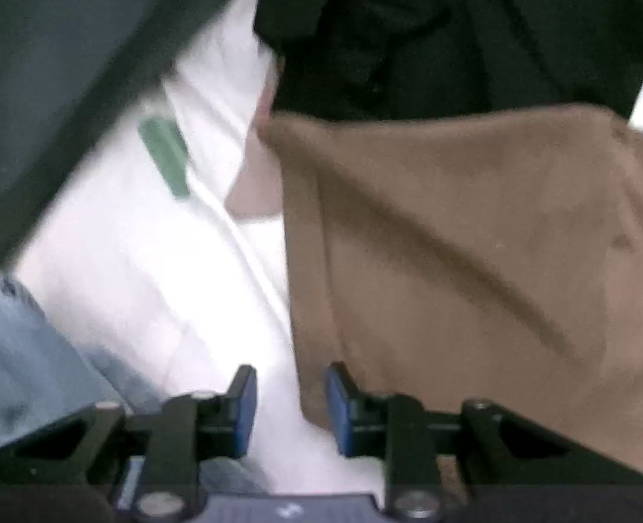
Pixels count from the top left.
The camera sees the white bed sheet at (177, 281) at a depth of 191 millimeters.
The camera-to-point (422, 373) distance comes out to 161 millimeters.
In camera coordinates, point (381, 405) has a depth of 98 millimeters.
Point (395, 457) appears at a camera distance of 72 millimeters.
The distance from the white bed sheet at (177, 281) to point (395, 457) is 145 millimeters.
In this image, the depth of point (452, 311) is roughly 171 millimeters.
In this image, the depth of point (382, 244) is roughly 174 millimeters.
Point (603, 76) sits 187 millimeters from the camera.
